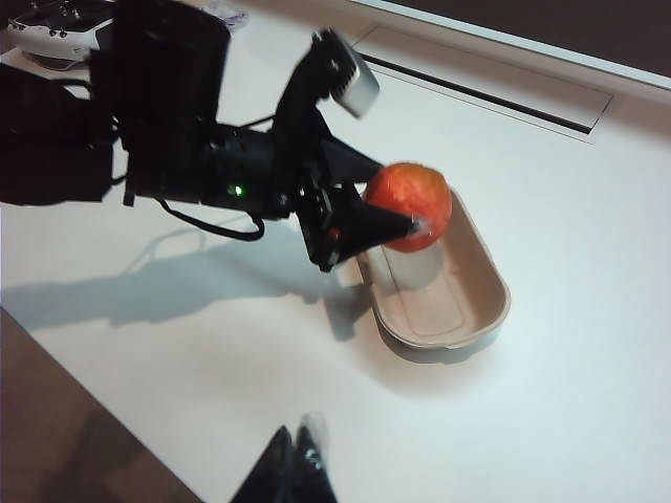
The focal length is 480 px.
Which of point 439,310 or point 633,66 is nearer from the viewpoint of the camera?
point 439,310

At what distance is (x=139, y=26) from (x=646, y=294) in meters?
0.464

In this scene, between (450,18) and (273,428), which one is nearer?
(273,428)

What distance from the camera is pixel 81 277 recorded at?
50.8 cm

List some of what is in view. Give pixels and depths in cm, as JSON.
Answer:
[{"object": "lunchbox", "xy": [477, 313], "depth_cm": 44.0}, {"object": "orange", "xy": [411, 203], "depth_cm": 35.8}]

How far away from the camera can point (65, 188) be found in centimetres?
27.7

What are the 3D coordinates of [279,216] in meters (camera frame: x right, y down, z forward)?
(-0.044, -0.024, 0.337)

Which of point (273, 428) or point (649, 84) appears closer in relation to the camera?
point (273, 428)

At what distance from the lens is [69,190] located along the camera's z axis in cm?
27.9

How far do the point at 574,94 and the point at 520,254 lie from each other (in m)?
0.289

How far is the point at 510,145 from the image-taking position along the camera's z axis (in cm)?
58.7

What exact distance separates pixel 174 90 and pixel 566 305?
0.380m

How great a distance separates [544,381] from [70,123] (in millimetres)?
395

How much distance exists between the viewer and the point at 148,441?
397 millimetres

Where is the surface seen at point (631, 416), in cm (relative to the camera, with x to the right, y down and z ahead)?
(23.1, 13.3, 38.2)

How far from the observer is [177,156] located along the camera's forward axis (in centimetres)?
28.7

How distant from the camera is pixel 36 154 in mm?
259

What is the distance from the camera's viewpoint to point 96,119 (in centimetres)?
27.0
